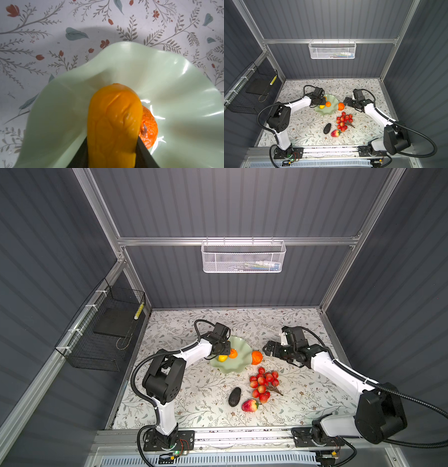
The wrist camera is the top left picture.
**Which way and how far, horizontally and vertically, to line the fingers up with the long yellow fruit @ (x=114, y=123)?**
right 0.2 cm, up 3.6 cm

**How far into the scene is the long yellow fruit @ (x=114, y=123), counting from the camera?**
6.5 cm

